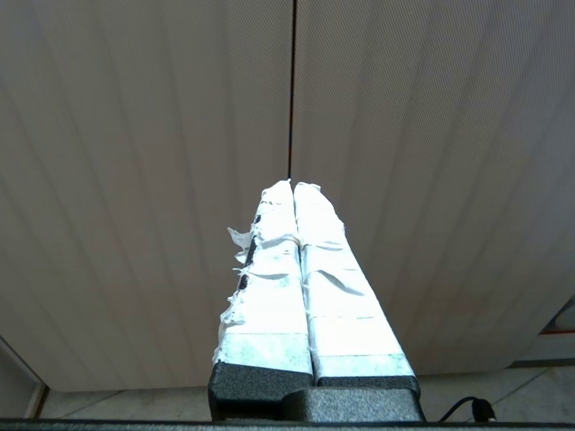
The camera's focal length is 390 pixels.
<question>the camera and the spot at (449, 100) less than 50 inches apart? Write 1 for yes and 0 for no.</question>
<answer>1</answer>
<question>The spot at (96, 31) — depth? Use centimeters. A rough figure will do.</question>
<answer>39</answer>
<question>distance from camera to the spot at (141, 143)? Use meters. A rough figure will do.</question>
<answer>0.48</answer>
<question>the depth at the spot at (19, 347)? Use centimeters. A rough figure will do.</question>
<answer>77</answer>
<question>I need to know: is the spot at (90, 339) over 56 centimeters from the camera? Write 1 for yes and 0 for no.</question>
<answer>1</answer>
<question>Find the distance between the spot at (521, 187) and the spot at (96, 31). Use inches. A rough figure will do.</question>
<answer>23</answer>
